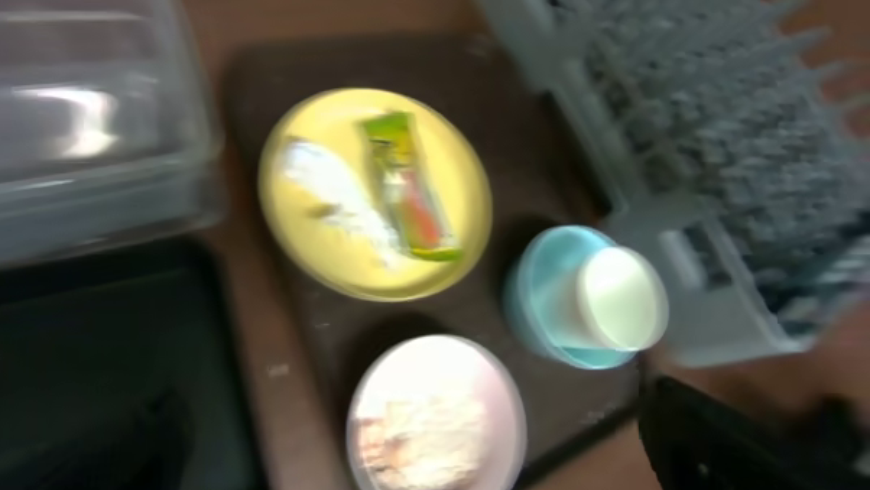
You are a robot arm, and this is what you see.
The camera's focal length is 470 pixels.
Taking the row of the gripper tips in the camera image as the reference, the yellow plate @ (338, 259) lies above it.
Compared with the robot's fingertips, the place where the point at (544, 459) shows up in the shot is lower.
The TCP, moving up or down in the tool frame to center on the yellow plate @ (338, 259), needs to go 10.3 centimetres down.
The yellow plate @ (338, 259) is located 27.3 centimetres from the end effector's fingertips.
